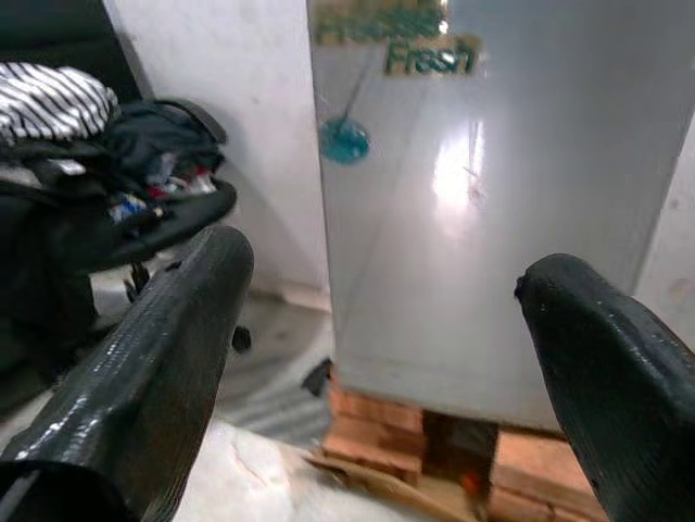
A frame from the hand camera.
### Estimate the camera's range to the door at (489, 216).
~23.1 in

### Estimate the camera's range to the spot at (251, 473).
~37.7 in

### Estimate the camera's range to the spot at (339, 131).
~23.2 in

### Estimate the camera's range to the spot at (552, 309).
~3.5 in

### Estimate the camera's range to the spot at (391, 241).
~25.8 in

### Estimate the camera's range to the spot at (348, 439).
~36.5 in

